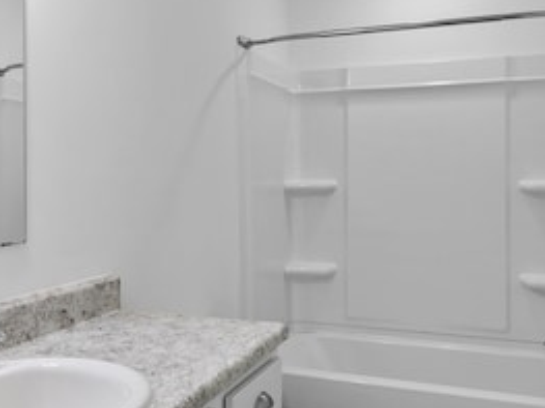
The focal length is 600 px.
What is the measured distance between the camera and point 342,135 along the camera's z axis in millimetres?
3320

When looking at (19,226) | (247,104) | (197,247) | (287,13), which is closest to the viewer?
(19,226)

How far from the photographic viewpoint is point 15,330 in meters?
1.36

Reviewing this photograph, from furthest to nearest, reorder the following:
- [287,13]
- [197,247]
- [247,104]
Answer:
1. [287,13]
2. [247,104]
3. [197,247]

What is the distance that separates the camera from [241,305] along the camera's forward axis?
271cm

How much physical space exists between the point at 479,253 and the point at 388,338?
648 mm

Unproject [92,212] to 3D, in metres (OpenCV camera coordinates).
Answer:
(-0.51, 0.02, 1.68)

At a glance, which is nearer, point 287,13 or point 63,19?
point 63,19

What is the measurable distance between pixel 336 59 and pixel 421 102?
55 cm

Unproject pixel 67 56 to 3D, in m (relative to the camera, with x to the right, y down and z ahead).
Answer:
(-0.55, -0.40, 1.58)

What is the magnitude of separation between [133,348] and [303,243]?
2.14 metres

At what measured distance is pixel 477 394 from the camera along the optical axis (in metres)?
2.38

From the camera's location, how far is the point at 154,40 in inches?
79.3

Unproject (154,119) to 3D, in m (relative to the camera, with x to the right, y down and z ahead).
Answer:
(-0.41, -0.29, 2.02)

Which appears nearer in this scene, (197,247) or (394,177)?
(197,247)

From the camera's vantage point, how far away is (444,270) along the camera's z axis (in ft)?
10.4

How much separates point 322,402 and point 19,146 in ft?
5.52

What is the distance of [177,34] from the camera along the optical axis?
2174 mm

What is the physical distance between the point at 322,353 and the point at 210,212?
1209mm

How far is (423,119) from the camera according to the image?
3.15 m

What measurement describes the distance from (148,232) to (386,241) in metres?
1.65

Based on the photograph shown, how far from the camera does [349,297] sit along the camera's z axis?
333 centimetres

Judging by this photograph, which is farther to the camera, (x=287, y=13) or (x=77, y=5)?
(x=287, y=13)
